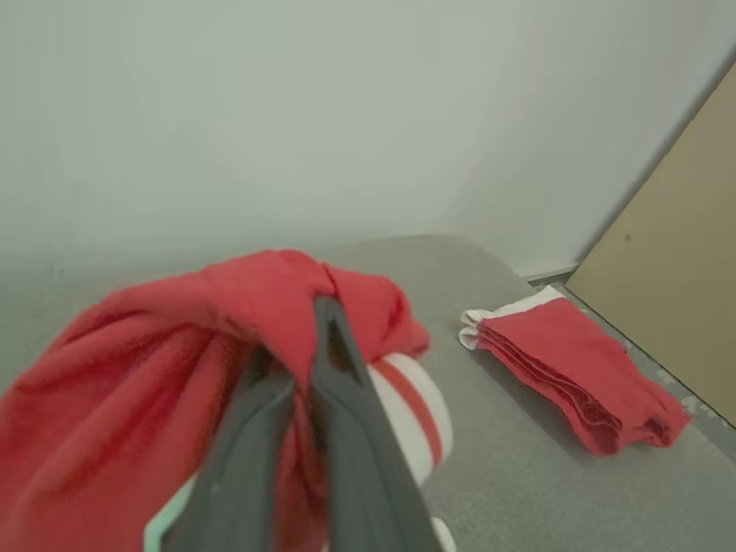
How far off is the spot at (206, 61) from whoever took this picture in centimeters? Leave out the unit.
44.1
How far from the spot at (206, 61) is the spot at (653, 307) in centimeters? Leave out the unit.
119.9
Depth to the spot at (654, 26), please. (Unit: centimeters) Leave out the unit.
89.6
